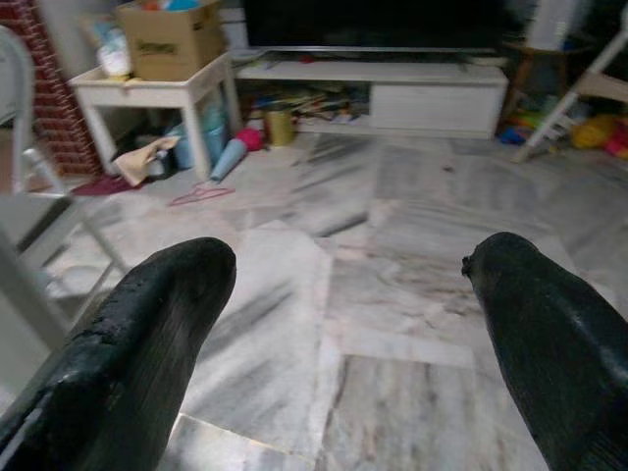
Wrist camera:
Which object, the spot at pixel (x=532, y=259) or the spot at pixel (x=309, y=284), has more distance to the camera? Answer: spot at pixel (x=309, y=284)
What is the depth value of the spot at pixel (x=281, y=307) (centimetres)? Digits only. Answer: 103.1
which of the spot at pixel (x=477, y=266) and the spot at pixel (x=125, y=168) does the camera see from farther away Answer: spot at pixel (x=125, y=168)
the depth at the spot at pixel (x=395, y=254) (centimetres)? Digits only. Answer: 116.7
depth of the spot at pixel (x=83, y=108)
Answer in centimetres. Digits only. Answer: 144.1
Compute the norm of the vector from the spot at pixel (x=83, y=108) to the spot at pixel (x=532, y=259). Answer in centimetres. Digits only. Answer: 168.1
